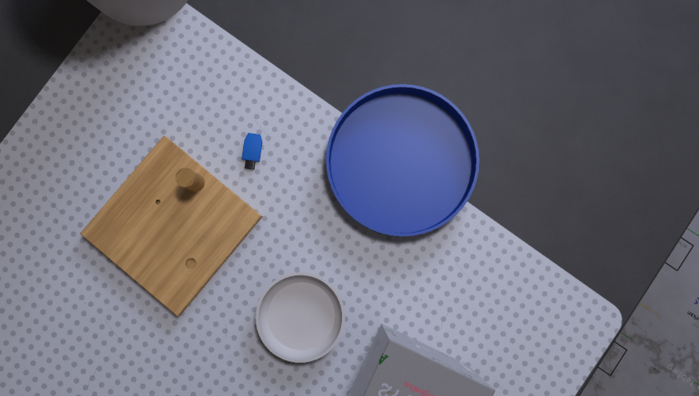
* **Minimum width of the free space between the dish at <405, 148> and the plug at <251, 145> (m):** 0.055
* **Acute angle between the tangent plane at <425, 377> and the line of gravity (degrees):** 90
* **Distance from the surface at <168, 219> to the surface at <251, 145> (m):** 0.089
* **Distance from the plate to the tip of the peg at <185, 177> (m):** 0.037
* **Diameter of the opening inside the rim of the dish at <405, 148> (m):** 0.117
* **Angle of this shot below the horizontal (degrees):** 85
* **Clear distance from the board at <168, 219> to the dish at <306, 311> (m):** 0.041
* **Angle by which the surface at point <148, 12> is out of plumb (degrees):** 4
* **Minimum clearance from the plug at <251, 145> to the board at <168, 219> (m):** 0.021
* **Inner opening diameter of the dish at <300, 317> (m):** 0.066
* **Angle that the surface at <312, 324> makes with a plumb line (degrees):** 90
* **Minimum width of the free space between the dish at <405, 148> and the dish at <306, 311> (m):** 0.052
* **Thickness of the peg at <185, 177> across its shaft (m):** 0.015
